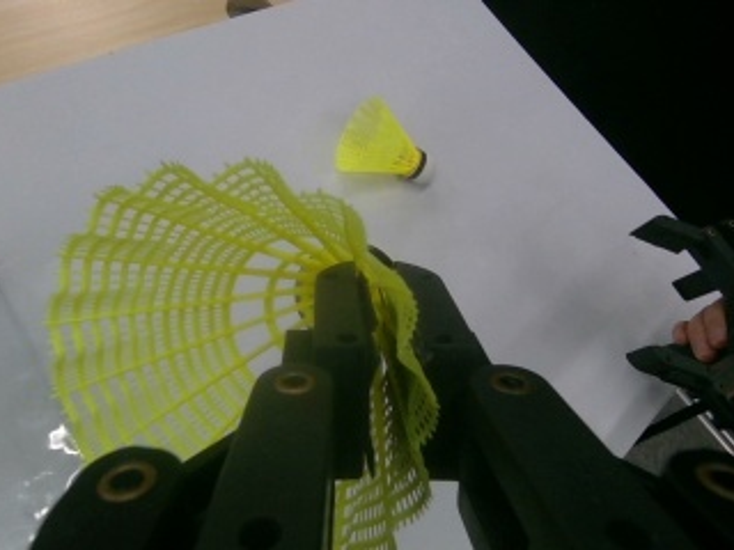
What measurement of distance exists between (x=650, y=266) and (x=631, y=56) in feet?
0.981

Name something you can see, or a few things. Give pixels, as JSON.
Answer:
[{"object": "yellow shuttlecock", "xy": [219, 310]}]

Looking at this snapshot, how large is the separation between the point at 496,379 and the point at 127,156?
360 millimetres

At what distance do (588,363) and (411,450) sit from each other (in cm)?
39.5

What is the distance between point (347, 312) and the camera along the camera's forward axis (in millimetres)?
91

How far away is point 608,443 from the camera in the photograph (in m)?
0.413

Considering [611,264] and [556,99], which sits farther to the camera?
[556,99]

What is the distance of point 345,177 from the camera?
418mm

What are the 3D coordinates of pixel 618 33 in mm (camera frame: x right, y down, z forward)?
(308, -299, 638)

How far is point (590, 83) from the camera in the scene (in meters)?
0.602

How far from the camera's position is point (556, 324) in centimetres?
43.7

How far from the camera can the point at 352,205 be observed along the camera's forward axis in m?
0.410

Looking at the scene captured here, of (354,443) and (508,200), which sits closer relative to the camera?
(354,443)

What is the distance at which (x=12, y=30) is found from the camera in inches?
14.94

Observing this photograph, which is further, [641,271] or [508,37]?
[508,37]

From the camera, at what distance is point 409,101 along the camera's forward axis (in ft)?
1.563

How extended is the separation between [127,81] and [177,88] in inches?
1.52

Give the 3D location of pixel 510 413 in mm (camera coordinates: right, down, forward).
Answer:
(18, 18, 66)
